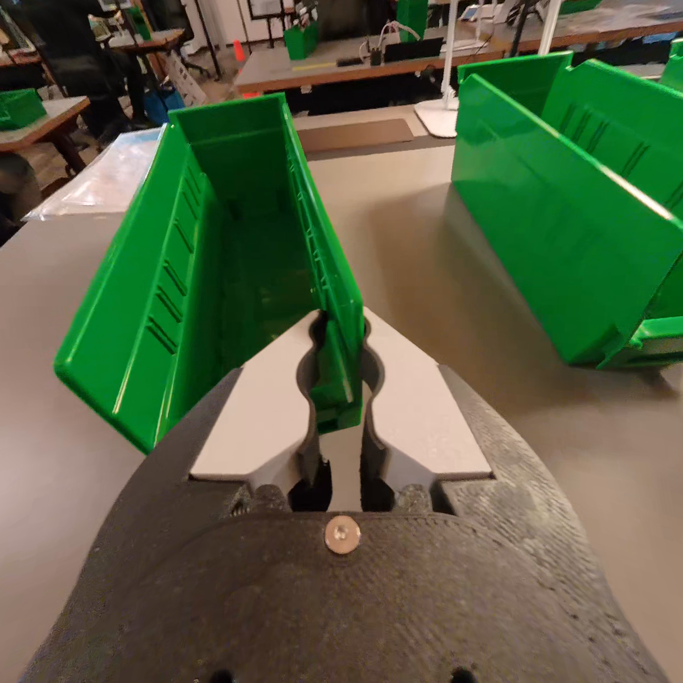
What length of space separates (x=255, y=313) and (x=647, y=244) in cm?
23.5

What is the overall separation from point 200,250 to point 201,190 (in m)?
0.083

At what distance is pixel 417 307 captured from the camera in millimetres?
233

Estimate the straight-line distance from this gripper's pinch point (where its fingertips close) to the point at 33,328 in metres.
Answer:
0.290

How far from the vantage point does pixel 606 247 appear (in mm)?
143

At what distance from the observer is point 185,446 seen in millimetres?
70

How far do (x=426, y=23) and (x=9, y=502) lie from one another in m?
2.139

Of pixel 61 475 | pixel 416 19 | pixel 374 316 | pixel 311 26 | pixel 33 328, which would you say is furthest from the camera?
pixel 311 26

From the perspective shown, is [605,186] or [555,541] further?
[605,186]

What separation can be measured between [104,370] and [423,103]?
628mm

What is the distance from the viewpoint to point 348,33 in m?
1.673

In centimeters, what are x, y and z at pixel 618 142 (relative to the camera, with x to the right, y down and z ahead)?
(21.5, -15.4, 22.2)

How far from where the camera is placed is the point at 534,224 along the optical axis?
0.198 meters

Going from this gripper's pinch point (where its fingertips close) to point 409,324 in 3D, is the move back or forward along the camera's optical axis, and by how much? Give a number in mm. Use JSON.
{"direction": "forward", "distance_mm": 71}

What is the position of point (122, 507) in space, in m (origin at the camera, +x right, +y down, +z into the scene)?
(-0.044, 0.034, 0.058)

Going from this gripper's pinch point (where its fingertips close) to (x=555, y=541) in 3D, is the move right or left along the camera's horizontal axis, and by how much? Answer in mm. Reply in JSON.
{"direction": "right", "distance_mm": 39}

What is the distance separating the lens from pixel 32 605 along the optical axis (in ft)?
0.455

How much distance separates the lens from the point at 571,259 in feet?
0.552

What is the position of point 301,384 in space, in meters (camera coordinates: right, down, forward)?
(-0.013, 0.014, 0.091)

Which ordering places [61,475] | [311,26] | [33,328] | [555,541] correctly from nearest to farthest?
[555,541], [61,475], [33,328], [311,26]

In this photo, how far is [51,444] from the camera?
187 millimetres

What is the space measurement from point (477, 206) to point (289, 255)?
192mm

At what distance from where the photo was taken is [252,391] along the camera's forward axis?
0.086 metres

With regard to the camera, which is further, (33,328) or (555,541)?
(33,328)

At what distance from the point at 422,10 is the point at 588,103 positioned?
175.9 centimetres

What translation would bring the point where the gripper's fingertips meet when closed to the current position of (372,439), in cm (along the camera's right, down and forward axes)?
(0.8, 4.1, -8.1)

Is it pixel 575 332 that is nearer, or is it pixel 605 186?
pixel 605 186
